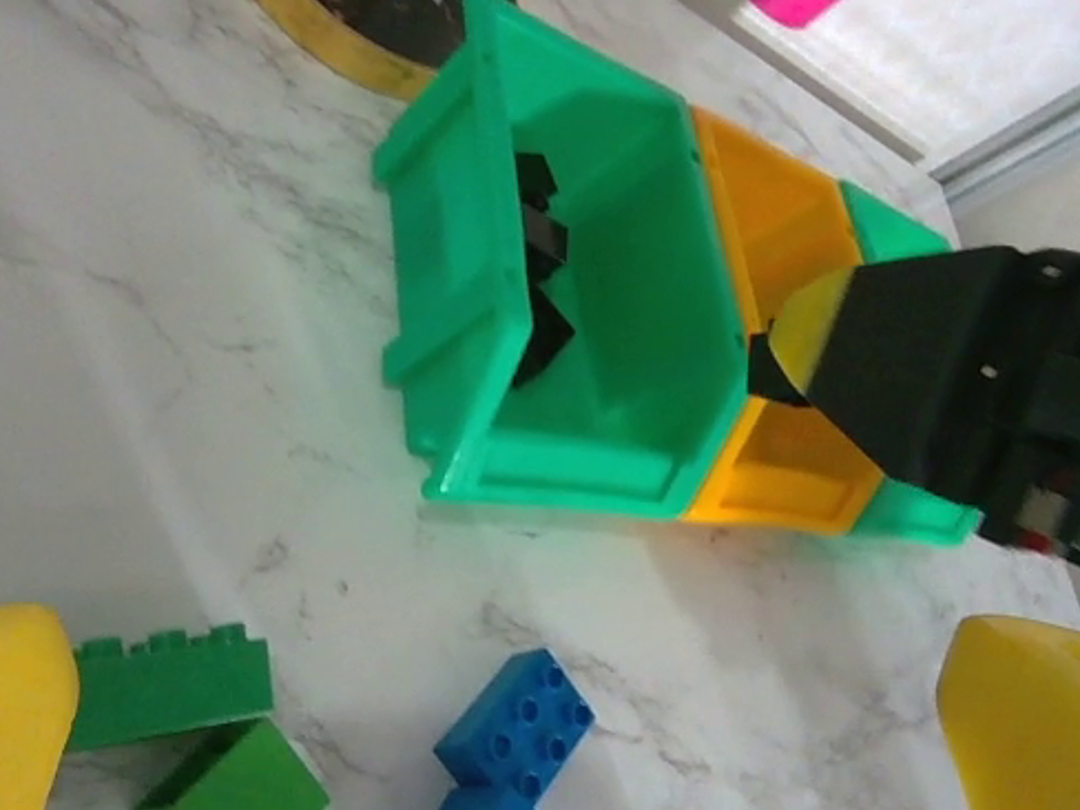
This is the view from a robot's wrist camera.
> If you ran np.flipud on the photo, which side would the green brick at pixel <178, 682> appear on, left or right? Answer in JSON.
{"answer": "left"}
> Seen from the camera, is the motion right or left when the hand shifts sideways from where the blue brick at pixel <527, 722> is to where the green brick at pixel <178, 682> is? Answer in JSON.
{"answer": "left"}
